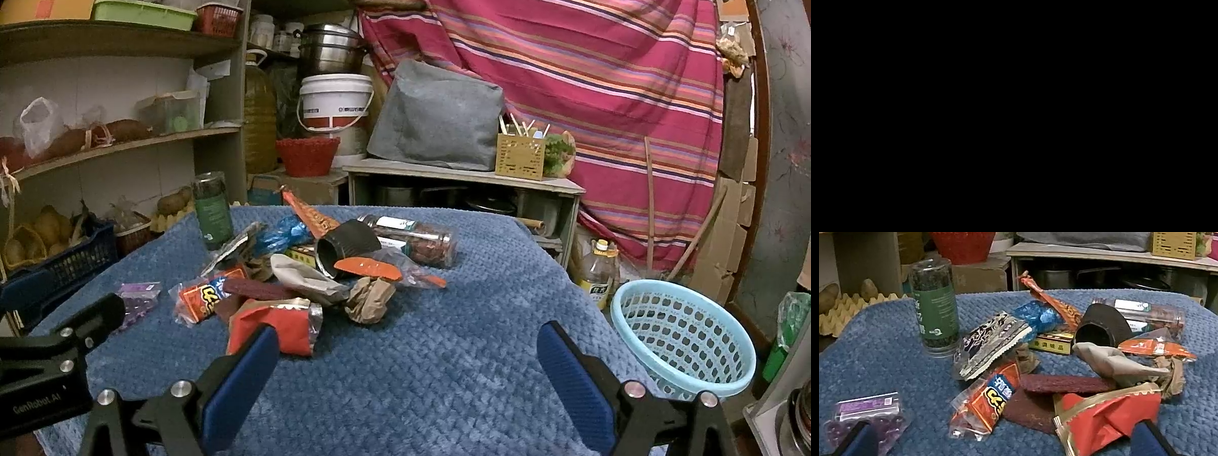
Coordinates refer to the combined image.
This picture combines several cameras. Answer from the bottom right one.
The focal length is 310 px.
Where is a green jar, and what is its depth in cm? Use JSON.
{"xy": [935, 312], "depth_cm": 40.2}
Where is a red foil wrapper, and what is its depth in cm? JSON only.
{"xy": [1103, 420], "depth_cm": 23.7}
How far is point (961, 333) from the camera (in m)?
0.498
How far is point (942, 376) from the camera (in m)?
0.385
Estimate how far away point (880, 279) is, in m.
0.960
